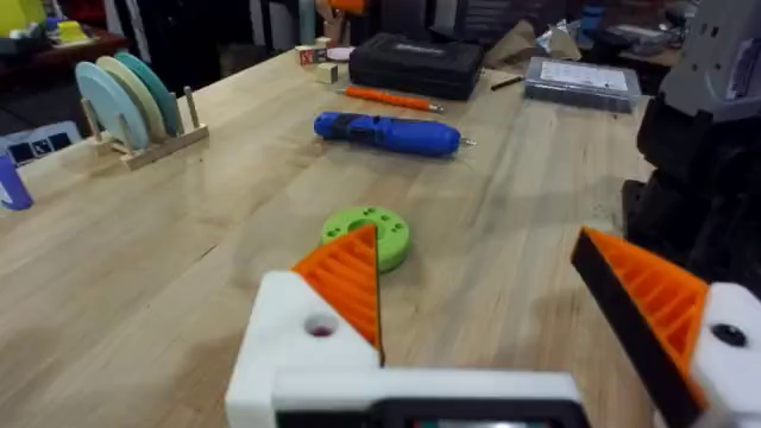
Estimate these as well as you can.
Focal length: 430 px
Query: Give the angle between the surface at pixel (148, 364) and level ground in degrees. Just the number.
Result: 0
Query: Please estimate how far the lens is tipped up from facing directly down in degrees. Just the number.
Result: 55
